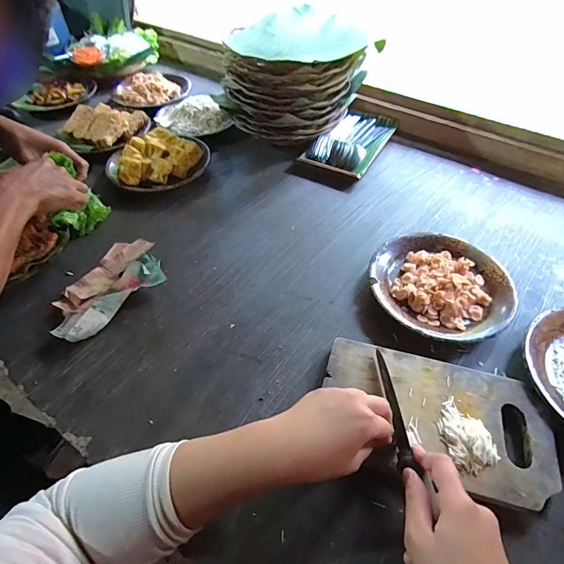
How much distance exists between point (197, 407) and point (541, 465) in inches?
13.92

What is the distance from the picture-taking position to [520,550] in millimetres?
328

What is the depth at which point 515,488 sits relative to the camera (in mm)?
344

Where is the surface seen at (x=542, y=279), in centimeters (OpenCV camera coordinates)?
(37.6, -0.4, 53.1)

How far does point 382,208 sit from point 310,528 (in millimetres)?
483

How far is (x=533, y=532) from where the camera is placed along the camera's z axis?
1.100 feet

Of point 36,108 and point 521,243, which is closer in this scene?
point 521,243

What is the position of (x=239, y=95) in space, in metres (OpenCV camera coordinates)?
(-0.082, -0.354, 0.698)

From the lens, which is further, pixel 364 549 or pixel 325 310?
pixel 325 310

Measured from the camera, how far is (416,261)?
20.89 inches

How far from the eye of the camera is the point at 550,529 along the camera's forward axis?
337 millimetres

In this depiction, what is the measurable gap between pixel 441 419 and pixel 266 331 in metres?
0.22

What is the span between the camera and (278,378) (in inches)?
17.09

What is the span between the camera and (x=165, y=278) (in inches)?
20.30

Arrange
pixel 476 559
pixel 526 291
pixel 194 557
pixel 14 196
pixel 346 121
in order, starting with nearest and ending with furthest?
pixel 476 559 < pixel 194 557 < pixel 14 196 < pixel 526 291 < pixel 346 121

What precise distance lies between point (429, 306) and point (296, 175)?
36.3cm

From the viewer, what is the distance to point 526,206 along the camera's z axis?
0.64 meters

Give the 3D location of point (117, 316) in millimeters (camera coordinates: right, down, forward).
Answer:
(-216, 46, 482)

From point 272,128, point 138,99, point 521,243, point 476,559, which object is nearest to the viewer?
point 476,559

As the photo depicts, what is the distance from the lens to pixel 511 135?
2.278 feet

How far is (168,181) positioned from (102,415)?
1.345 ft

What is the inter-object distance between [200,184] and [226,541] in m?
0.53

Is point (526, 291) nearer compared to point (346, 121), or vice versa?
point (526, 291)
